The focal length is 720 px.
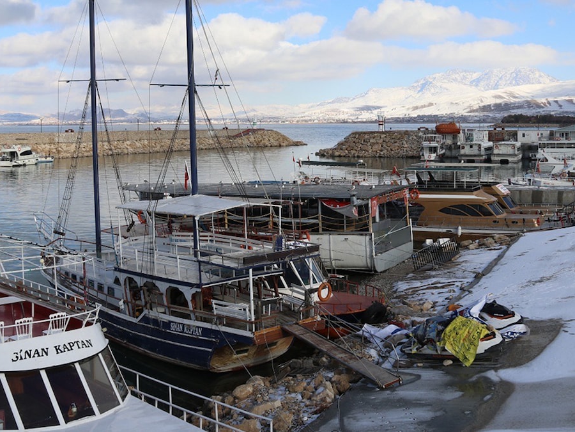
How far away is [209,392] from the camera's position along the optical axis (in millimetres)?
18300

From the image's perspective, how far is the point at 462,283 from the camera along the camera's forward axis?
24577 mm

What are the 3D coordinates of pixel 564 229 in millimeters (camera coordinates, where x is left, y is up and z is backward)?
(-12108, -588, -31780)

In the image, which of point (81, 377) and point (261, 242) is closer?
point (81, 377)

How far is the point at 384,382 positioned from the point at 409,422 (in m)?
1.79

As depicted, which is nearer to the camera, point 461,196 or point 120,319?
point 120,319

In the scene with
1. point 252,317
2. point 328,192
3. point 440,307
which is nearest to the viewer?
point 252,317

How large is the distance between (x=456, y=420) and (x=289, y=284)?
874 centimetres

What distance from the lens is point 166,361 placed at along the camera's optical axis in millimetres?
19640

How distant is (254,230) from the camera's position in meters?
24.2

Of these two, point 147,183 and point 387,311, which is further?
point 147,183

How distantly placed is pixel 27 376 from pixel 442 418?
7.20m

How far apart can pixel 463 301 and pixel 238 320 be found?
739 centimetres

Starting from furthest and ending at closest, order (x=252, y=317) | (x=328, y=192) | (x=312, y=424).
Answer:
1. (x=328, y=192)
2. (x=252, y=317)
3. (x=312, y=424)

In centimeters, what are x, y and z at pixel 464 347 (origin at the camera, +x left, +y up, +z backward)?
(-385, -286, -1574)

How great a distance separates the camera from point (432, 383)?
584 inches

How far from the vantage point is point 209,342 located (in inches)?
719

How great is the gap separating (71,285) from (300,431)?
1246 centimetres

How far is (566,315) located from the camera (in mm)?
18201

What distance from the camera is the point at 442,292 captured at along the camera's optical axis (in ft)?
77.9

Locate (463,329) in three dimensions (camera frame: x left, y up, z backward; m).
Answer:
(-3.89, -2.52, -16.04)

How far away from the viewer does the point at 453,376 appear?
15.1m

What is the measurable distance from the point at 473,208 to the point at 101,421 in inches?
1062
